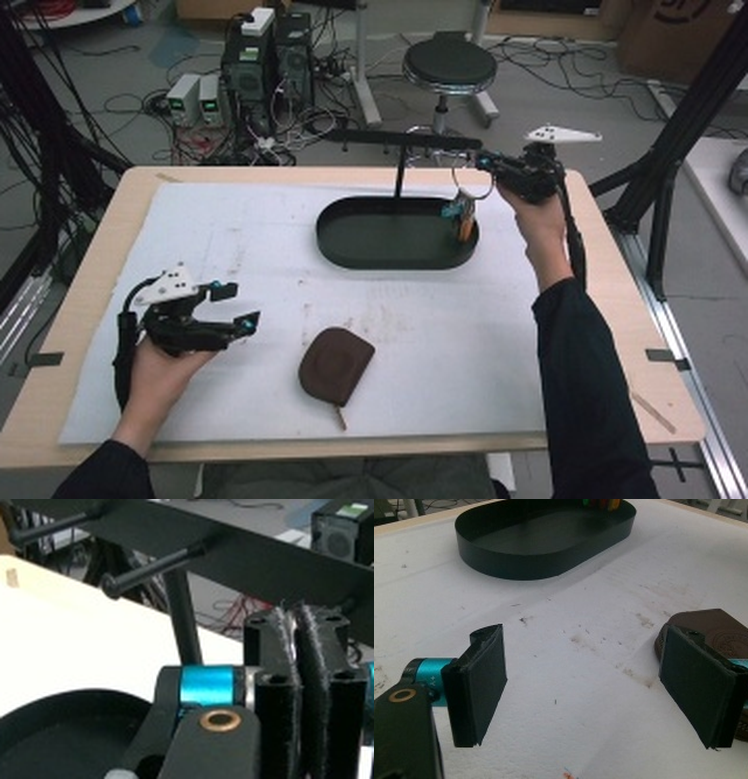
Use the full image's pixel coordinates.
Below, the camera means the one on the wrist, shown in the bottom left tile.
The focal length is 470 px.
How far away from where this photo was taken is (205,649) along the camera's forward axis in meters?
0.457

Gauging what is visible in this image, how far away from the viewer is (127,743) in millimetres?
353

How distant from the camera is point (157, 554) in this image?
20.2 cm

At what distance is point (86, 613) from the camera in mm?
544

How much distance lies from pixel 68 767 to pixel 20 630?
8.67 inches

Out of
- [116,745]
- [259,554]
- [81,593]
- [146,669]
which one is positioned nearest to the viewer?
[259,554]

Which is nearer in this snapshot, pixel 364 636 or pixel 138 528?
pixel 364 636

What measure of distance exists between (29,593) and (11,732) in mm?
289

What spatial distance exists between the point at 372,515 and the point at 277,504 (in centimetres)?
116.6

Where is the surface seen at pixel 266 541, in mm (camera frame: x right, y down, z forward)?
(27, -33, 161)

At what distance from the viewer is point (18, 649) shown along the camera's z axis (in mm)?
489

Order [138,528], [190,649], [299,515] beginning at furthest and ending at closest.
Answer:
1. [299,515]
2. [190,649]
3. [138,528]

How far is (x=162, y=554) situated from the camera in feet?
0.656

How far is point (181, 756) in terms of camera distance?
6.6 centimetres

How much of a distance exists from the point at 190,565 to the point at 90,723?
22.2 cm

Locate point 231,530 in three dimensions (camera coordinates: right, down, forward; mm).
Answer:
(16, -38, 171)

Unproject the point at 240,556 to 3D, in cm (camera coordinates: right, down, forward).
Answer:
(1.9, -2.9, 17.0)

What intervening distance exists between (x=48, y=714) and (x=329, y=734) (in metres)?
0.317

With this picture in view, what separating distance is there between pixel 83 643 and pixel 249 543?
340mm

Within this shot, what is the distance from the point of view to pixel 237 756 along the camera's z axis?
65mm

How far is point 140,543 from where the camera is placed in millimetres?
209

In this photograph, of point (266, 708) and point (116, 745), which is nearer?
point (266, 708)
